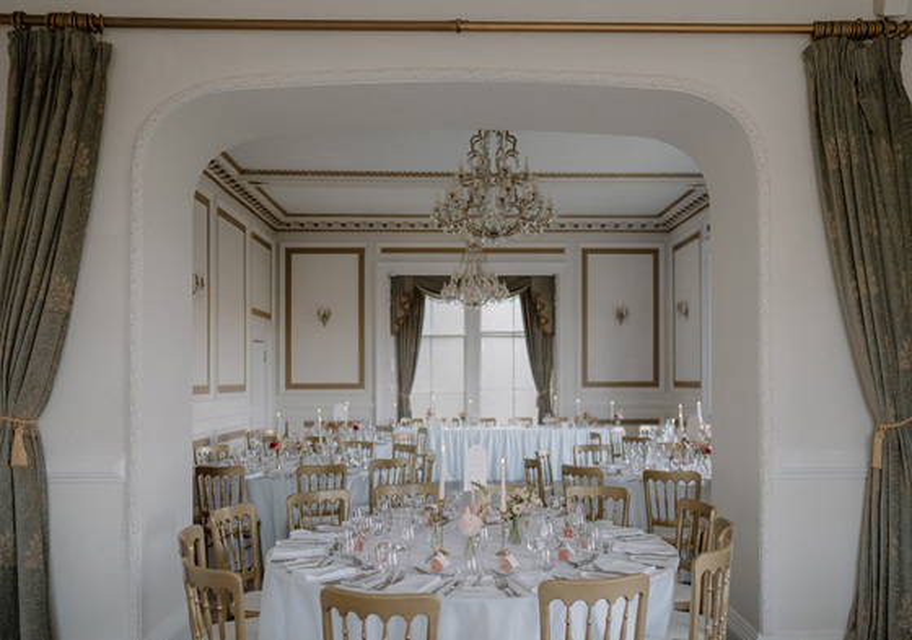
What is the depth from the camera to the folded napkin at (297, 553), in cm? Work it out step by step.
Edges: (268, 553), (327, 552)
True size across the view: about 28.7 cm
Apparent size = sqrt((327 - 268)^2 + (553 - 552)^2) = 59 px
Focal length: about 760 px
Distance from the camera = focal length * true size / apparent size = 760 * 28.7 / 59 = 369.7 cm
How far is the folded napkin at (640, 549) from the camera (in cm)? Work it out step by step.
Edges: (612, 547), (676, 550)
True size across the view: about 32.0 cm
Apparent size = sqrt((676 - 612)^2 + (550 - 547)^2) = 64 px
Distance from the camera = focal length * true size / apparent size = 760 * 32.0 / 64 = 380.0 cm
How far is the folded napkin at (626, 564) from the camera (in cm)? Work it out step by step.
Edges: (594, 562), (651, 568)
True size across the view: about 26.5 cm
Apparent size = sqrt((651 - 594)^2 + (568 - 562)^2) = 57 px
Distance from the camera = focal length * true size / apparent size = 760 * 26.5 / 57 = 353.3 cm
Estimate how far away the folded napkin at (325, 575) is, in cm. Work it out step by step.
Edges: (298, 576), (359, 568)
True size across the view: about 27.7 cm
Apparent size = sqrt((359 - 298)^2 + (576 - 568)^2) = 62 px
Distance from the camera = focal length * true size / apparent size = 760 * 27.7 / 62 = 339.5 cm
